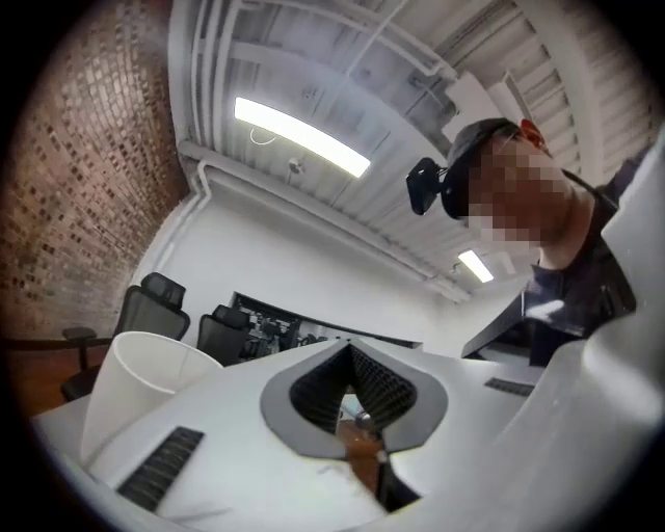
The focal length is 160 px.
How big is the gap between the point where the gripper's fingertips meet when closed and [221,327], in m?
1.791

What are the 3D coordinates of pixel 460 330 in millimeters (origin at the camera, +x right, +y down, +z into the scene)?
(2524, 1556, 2820)

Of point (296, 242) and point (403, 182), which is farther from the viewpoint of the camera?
point (296, 242)

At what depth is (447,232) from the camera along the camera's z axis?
7.356 feet

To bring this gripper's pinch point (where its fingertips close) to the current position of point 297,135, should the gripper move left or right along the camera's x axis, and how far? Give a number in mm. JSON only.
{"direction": "left", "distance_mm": 362}

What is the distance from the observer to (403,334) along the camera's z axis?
2713 millimetres

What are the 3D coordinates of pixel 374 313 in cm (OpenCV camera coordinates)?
(48.3, 88.9, 253.0)

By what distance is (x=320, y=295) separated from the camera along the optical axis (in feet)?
7.091

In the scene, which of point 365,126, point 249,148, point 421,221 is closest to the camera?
point 365,126

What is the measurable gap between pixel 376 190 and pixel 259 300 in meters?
2.032

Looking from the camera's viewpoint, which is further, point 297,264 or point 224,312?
point 297,264

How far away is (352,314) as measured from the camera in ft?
7.618

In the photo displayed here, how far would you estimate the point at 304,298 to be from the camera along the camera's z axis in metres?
2.033

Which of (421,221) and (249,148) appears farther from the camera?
(421,221)

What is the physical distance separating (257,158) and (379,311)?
9.867ft

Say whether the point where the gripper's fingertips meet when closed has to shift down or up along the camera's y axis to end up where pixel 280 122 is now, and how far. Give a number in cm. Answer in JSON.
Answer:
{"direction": "up", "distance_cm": 104.7}

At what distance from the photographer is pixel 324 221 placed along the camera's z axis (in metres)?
1.953

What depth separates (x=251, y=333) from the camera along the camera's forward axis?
72.41 inches

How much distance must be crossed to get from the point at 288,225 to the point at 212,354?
187.5 cm

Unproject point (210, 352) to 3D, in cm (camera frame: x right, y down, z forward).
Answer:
(-127.1, 87.0, 107.3)

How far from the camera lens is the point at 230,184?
148.8cm

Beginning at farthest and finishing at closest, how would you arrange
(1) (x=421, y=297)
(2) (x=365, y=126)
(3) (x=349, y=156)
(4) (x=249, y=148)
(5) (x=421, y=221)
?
(1) (x=421, y=297) > (5) (x=421, y=221) > (4) (x=249, y=148) > (2) (x=365, y=126) > (3) (x=349, y=156)

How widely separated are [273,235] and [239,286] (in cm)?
83.6

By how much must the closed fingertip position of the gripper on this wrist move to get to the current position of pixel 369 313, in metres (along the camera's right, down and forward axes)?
(0.379, 0.815, 2.369)

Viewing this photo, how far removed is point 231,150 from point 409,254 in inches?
118.27

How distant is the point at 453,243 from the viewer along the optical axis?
2419 mm

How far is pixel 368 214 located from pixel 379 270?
109.2cm
